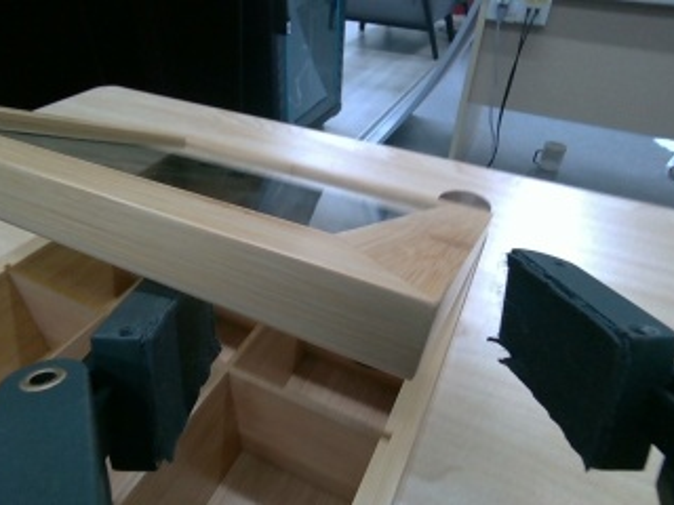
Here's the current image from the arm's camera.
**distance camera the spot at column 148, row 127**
54.7 centimeters

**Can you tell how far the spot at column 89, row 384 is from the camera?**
6.1 centimeters

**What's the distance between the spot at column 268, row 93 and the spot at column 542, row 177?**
112.8 centimeters

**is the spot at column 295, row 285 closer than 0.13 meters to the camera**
yes

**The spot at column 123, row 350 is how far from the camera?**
6.6 centimeters

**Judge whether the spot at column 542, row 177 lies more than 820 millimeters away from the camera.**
yes

